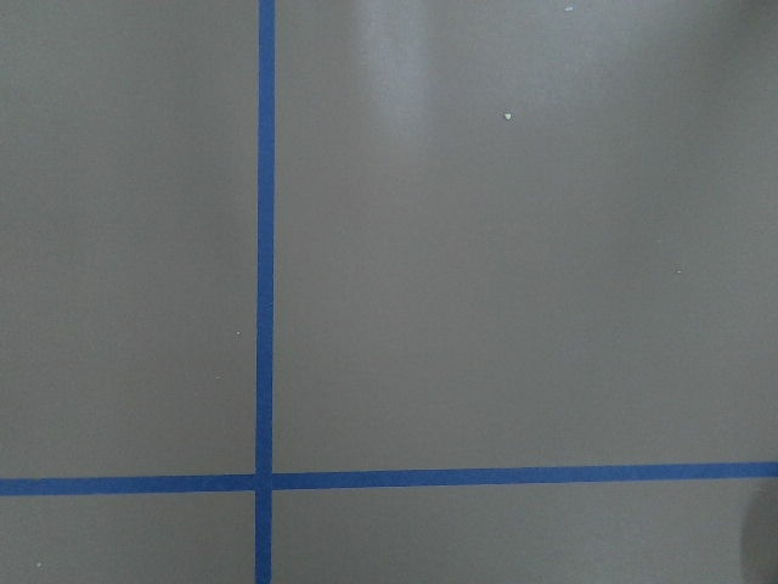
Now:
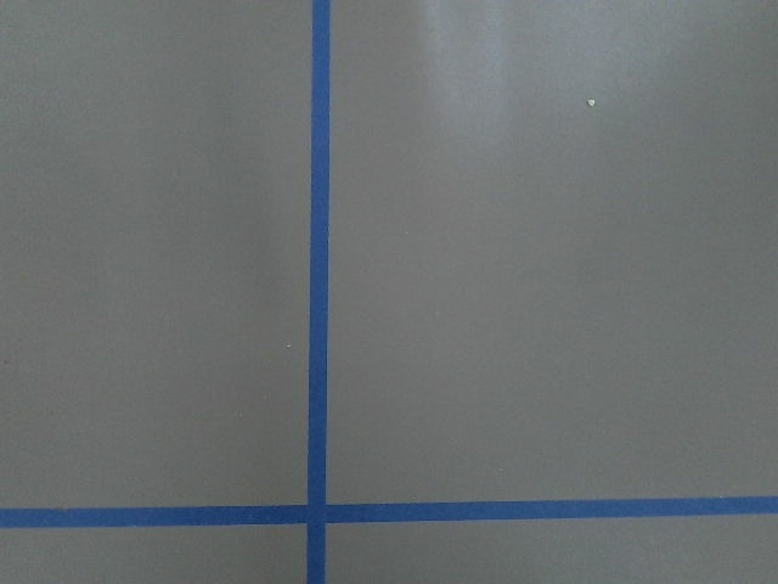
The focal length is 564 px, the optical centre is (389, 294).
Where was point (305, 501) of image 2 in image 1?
[254, 471]
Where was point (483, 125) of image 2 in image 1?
[411, 136]
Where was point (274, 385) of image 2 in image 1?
[225, 367]
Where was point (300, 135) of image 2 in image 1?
[248, 145]
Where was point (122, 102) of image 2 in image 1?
[88, 116]
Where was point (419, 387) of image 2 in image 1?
[355, 368]
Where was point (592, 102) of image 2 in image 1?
[509, 116]
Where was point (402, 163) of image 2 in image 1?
[340, 170]
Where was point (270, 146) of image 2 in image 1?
[221, 155]
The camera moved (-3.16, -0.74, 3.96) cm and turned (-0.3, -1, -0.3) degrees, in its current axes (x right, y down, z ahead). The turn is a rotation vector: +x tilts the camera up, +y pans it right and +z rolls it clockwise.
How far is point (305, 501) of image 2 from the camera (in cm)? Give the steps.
In image 1: (254, 471)
Lens distortion: small
Without the rotation = (254, 471) rotated by (0.3, 1, 0.3) degrees = (264, 466)
Parallax in x = 264 - 305 = -41 px
Pixels from centre = 264 - 389 = -125 px
Depth = (focal length · move right - pixels from centre · move ahead) / parallax = (564 · (-3.16) - (-125) · 3.96) / (-41) = (-1782.24 - (-495)) / (-41) = -1287.24 / (-41) = 31.4 cm
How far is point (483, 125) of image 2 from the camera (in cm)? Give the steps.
In image 1: (411, 136)
Lens distortion: small
Without the rotation = (411, 136) rotated by (0.3, 1, 0.3) degrees = (422, 133)
Parallax in x = 422 - 483 = -61 px
Pixels from centre = 422 - 389 = 33 px
Depth = (focal length · move right - pixels from centre · move ahead) / parallax = (564 · (-3.16) - 33 · 3.96) / (-61) = (-1782.24 - 130.68) / (-61) = -1912.92 / (-61) = 31.4 cm
